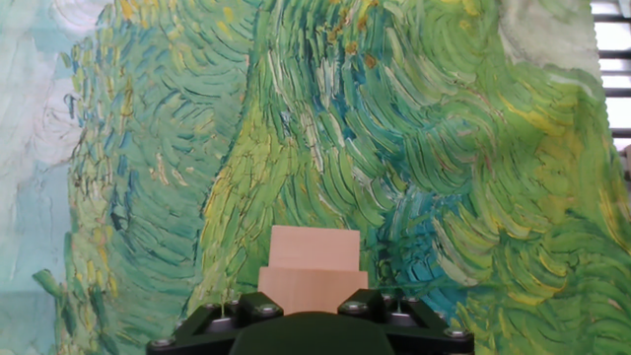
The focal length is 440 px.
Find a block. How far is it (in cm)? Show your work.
Position in the image: (306, 248)
Edge pixels: (271, 246), (359, 251)
Size in pixels = sqrt((359 - 271)**2 + (251 - 246)**2) = 88 px
Physical size ~ 6.0 cm
Distance from the camera = focal length * physical size / size in pixels = 440 * 6.0 / 88 = 30.0 cm
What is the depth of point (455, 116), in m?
0.40
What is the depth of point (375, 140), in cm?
38.1
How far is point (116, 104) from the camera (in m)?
0.38
